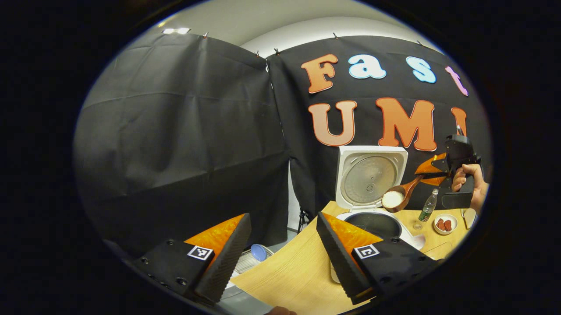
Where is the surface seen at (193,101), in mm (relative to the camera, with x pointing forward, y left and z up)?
(482, 387, 297)

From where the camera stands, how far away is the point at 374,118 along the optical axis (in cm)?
63.1

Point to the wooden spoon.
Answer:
(401, 195)

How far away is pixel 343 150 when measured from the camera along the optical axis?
38.2 cm

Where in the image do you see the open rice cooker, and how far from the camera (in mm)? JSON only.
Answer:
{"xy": [372, 221], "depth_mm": 403}

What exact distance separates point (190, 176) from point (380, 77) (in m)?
1.126

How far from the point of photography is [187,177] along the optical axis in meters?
0.453

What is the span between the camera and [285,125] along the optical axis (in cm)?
109.3

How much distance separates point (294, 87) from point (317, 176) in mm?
859

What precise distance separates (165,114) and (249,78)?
0.693 metres

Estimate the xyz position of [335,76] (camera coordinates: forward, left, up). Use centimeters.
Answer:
(72.1, -36.7, 63.4)

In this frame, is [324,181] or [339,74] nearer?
[339,74]

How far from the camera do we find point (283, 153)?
108.9 cm

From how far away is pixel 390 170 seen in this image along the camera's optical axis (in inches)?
14.02

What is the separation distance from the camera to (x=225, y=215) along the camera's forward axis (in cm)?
64.7

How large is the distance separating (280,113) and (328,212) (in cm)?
89.5

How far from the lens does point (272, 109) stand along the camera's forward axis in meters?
1.023

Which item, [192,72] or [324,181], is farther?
[324,181]

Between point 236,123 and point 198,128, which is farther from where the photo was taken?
point 236,123
